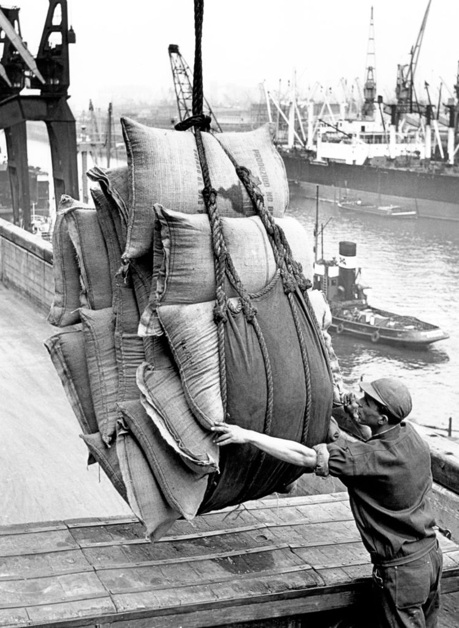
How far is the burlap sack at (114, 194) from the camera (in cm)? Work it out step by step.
Endpoints: (123, 166), (126, 228)
Actual size ≈ 30.1 cm
Apparent size = √((126 − 123)² + (228 − 166)²) = 62 px
Focal length ≈ 800 px
Depth = focal length × actual size / apparent size = 800 × 30.1 / 62 = 388.4 cm
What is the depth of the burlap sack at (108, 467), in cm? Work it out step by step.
Endpoints: (95, 433), (126, 501)
Actual size ≈ 36.5 cm
Apparent size = √((126 − 95)² + (501 − 433)²) = 75 px
Depth = focal length × actual size / apparent size = 800 × 36.5 / 75 = 389.3 cm
